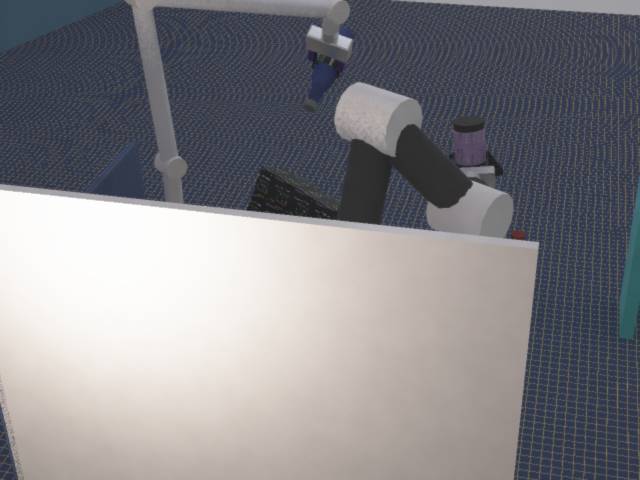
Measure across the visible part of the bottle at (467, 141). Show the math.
True size: about 6.1 cm
Edge pixels: (454, 142), (484, 141)
Apparent size = sqrt((484 - 454)^2 + (142 - 141)^2) = 30 px
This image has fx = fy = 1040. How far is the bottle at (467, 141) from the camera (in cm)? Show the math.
Depth = focal length * true size / apparent size = 1040 * 6.1 / 30 = 211.5 cm
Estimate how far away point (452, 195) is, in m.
1.85
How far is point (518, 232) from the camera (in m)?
2.08
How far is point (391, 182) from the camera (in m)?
4.54
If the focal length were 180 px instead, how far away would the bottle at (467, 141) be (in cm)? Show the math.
Depth = focal length * true size / apparent size = 180 * 6.1 / 30 = 36.6 cm
